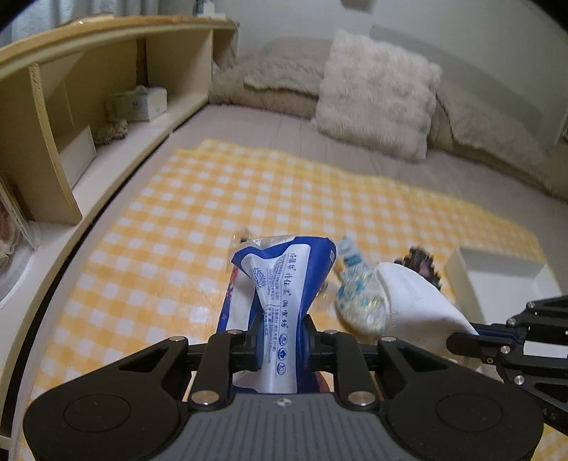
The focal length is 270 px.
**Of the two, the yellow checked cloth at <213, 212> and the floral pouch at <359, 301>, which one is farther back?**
yellow checked cloth

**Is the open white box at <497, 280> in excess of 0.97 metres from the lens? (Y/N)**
N

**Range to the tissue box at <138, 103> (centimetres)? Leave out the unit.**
52.4

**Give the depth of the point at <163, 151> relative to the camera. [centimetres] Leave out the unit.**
49.9

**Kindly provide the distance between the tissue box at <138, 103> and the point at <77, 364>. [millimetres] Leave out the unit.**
629

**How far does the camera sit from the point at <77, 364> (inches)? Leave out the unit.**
7.9

